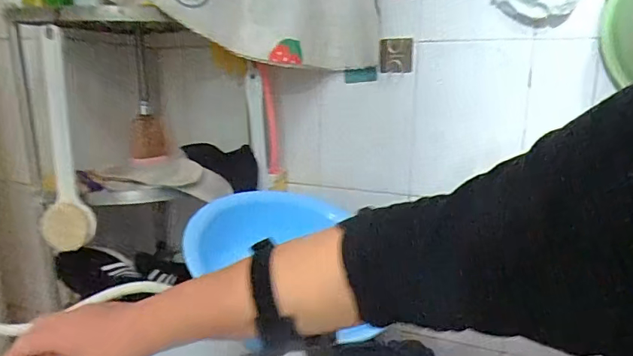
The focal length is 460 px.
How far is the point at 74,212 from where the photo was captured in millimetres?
767

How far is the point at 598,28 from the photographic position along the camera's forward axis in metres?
0.764

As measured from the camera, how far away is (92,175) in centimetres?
90.0

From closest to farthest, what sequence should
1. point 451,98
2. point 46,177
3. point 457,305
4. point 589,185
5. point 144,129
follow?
point 589,185 → point 457,305 → point 46,177 → point 451,98 → point 144,129

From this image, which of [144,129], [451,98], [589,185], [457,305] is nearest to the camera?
[589,185]

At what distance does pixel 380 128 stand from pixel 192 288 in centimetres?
67.5

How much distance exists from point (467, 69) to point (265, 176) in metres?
0.470

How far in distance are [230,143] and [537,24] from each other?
0.846 metres

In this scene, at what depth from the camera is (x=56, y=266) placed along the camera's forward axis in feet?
2.758

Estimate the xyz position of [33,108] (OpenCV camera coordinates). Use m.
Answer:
(-0.485, -0.119, 0.788)

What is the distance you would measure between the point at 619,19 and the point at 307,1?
51.5cm

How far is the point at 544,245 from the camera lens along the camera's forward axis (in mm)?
268

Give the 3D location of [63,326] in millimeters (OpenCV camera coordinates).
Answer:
(-217, 127, 394)

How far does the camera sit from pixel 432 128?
0.964m

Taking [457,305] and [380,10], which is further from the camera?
[380,10]

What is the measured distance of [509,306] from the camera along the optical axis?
28.4cm

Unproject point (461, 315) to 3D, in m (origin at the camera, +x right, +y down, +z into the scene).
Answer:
(0.096, 0.091, 0.303)

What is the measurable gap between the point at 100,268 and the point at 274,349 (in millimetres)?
590

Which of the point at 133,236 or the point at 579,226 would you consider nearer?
the point at 579,226

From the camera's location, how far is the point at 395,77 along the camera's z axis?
90.6 centimetres

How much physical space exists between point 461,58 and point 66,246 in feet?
2.559

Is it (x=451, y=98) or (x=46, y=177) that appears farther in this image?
(x=451, y=98)

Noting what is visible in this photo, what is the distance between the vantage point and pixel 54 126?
0.761 m
